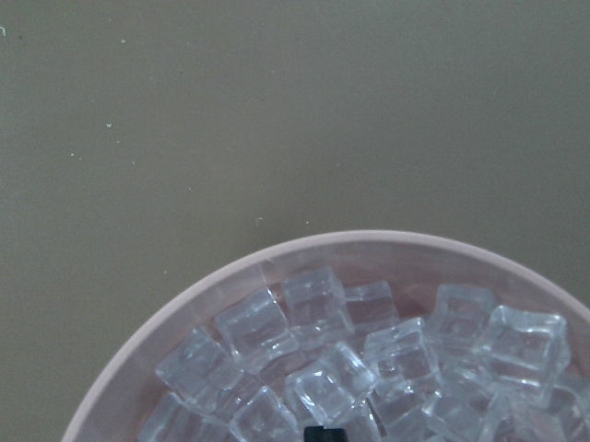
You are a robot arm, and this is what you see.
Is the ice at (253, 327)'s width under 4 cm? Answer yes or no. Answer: Yes
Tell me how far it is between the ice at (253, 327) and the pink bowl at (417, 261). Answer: 6.7 cm
